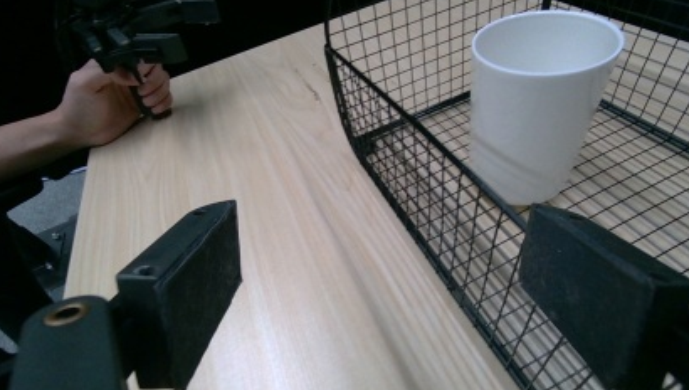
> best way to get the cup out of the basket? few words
Grip the rim, lift straight up
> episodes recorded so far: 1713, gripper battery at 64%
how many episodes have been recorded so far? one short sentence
1713 episodes have been recorded so far.
> What's the camera depth reading for pixel <269, 325>?
9.2 inches
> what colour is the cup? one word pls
White
> Depth comparison between pixel <520, 160> and pixel <301, 39>: which is farther?
Pixel <301, 39>
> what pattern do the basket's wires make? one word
Grid
> What's the depth to the cup at pixel <536, 101>?
7.2 inches
